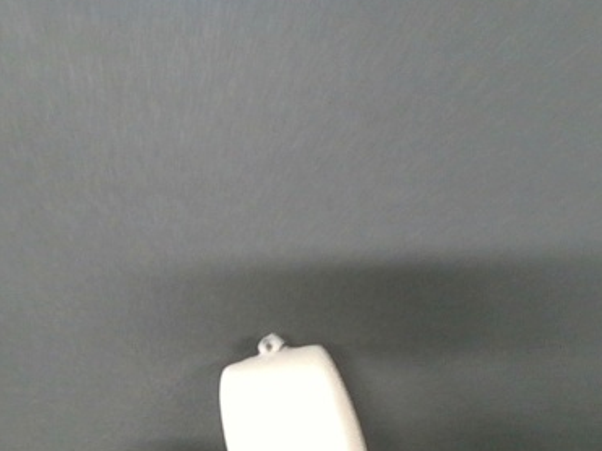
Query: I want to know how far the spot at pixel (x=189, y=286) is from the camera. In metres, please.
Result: 0.194 metres.
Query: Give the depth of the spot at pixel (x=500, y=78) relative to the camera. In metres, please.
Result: 0.191 metres.
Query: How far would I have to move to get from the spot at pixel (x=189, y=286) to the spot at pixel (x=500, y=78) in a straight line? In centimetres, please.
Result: 11.2 centimetres.
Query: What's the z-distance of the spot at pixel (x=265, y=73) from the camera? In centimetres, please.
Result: 19.0 centimetres.
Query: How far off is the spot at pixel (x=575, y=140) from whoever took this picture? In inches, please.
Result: 7.6 inches.
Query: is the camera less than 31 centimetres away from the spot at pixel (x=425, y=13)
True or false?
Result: True.
